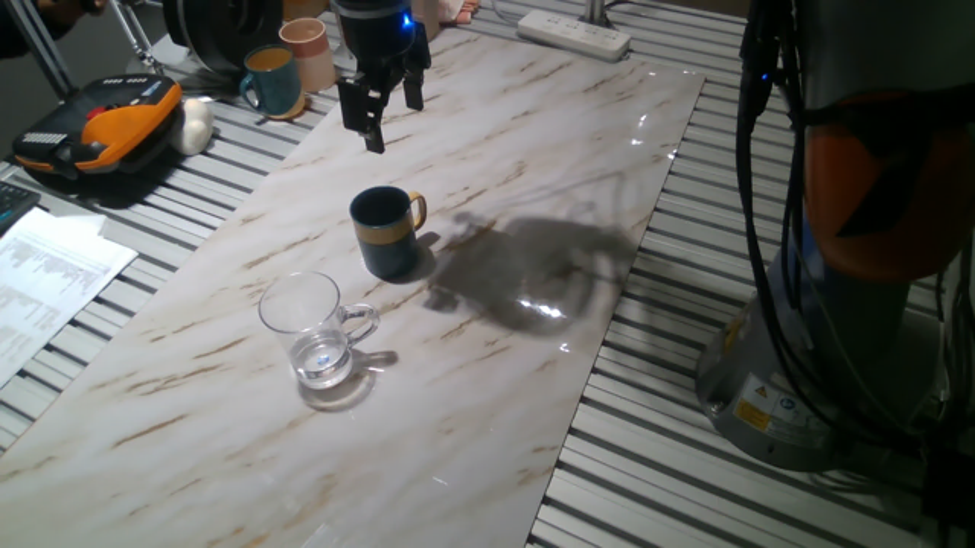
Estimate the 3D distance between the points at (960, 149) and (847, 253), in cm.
9.7
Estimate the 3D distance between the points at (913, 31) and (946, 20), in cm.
1.8
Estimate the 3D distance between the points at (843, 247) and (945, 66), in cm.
13.5
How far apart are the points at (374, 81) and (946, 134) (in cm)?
52.2
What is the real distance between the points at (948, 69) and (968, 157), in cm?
6.0
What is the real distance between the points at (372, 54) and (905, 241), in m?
0.514
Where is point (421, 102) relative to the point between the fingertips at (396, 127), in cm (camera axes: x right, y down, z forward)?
2.8, -3.2, 1.4
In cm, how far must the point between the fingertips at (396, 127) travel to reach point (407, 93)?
4.7
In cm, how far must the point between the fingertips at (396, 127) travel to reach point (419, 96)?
4.7
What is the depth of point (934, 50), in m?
0.439
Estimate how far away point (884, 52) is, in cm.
45.0
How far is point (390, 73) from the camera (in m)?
0.751
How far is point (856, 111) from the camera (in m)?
0.471
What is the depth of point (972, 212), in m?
0.470
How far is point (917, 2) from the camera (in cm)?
43.1
